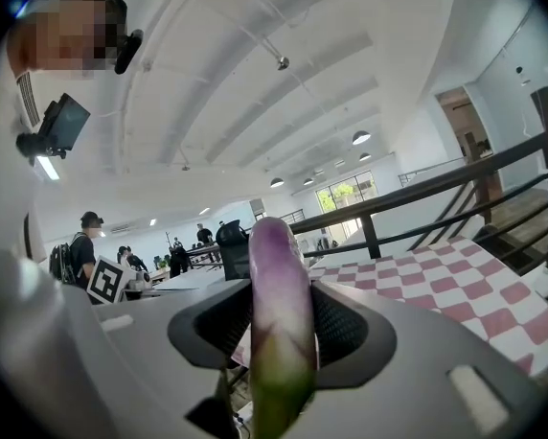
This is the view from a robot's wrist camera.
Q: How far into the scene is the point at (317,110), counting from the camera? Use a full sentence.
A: Along the camera's viewing axis, the point at (317,110) is 358 centimetres out.
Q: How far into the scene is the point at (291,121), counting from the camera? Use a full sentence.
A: Along the camera's viewing axis, the point at (291,121) is 390 centimetres out.
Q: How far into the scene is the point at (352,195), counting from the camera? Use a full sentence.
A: Along the camera's viewing axis, the point at (352,195) is 548 centimetres out.
